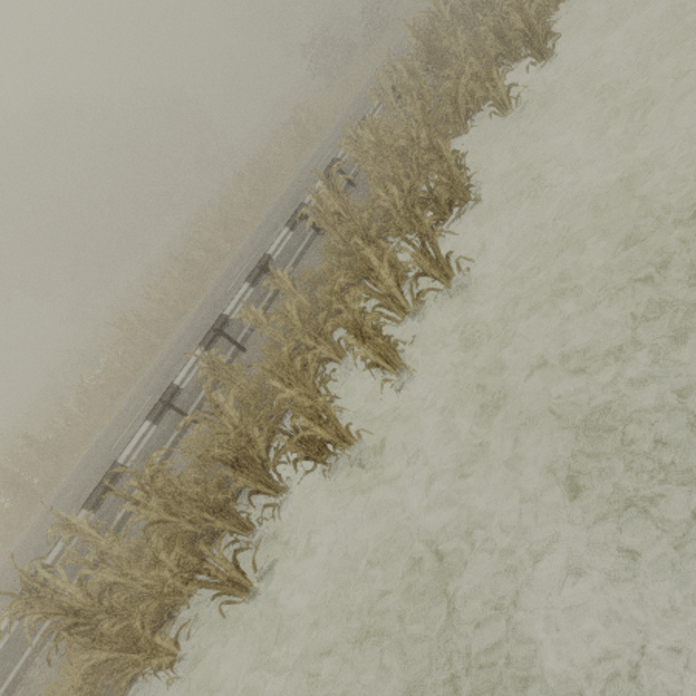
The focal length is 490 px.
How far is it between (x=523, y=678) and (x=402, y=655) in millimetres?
1310

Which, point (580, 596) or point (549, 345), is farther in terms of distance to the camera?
point (549, 345)

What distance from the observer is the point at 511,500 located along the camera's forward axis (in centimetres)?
513

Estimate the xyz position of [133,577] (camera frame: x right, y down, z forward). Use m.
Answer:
(-3.11, 3.34, 7.26)

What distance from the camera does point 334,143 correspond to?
1986 centimetres

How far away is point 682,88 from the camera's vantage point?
7574 mm

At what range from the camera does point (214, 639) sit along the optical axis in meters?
7.00

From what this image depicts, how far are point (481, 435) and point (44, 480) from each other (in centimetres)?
1732

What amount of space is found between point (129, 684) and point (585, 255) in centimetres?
861

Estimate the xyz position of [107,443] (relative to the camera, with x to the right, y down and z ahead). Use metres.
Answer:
(-6.99, 2.78, 14.59)

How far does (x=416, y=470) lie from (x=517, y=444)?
4.70ft

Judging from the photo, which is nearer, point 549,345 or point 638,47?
point 549,345

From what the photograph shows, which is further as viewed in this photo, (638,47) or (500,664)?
(638,47)

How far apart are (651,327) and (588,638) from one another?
3.19 meters

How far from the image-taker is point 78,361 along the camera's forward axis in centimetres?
3129

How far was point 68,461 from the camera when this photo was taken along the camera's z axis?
17704mm

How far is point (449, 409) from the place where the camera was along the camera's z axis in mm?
6707

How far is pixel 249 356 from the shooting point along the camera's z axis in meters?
11.4

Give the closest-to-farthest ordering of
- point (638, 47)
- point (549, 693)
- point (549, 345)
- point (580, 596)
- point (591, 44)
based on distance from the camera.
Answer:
1. point (549, 693)
2. point (580, 596)
3. point (549, 345)
4. point (638, 47)
5. point (591, 44)

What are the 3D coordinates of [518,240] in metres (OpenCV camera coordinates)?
(2.83, -1.77, 8.12)

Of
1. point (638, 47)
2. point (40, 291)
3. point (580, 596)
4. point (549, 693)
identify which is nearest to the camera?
point (549, 693)

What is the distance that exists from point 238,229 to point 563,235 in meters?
18.9
